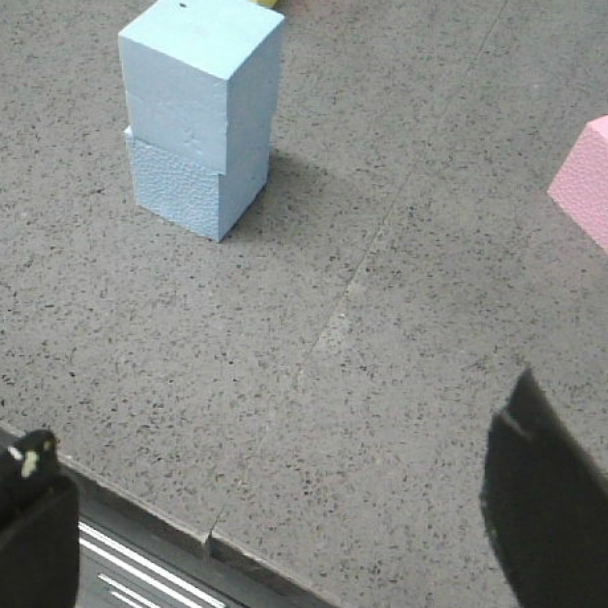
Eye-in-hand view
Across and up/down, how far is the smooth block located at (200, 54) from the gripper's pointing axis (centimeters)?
Shift 3.3 centimeters to the left and 6.8 centimeters up.
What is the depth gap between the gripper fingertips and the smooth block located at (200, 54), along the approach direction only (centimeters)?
Estimated 22.2 centimeters.
